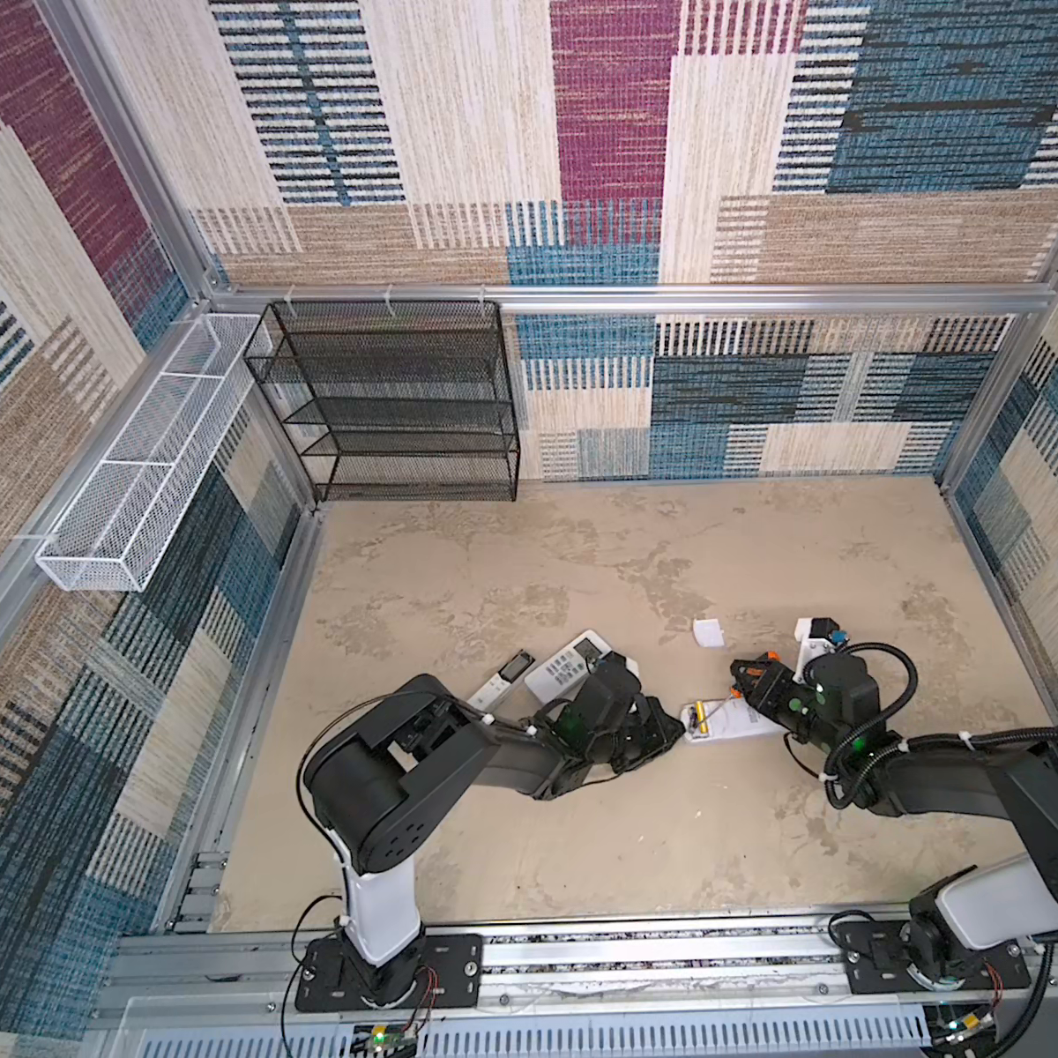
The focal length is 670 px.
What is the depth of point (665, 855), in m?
0.83
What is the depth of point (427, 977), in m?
0.73
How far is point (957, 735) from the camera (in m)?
0.58
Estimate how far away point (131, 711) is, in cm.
79.6
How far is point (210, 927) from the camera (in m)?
0.78
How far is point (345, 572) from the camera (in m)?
1.12
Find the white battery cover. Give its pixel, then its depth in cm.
(708, 631), 104.1 cm
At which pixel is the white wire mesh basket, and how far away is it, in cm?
(134, 488), 75.5 cm
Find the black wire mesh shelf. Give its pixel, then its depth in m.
(390, 399), 1.125 m
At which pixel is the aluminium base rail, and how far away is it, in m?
(730, 989), 0.738 m
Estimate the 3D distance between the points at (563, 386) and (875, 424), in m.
0.56
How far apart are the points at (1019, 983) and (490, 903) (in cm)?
59.8
